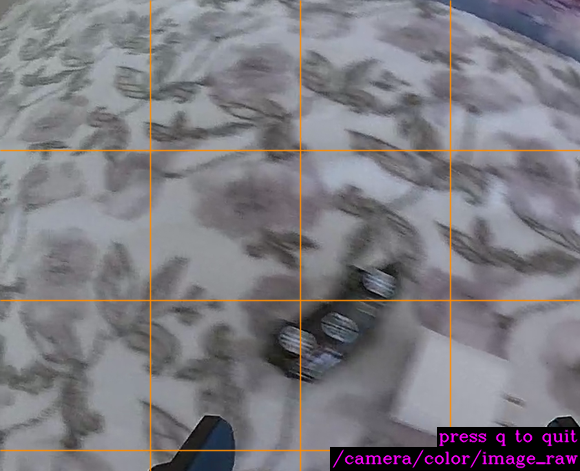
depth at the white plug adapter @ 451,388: 6 in
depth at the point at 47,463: 7 in
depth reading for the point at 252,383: 7 in
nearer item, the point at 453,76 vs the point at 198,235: the point at 198,235
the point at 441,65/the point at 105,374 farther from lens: the point at 441,65
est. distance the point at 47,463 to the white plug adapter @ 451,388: 8 in
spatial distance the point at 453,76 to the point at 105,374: 11 in
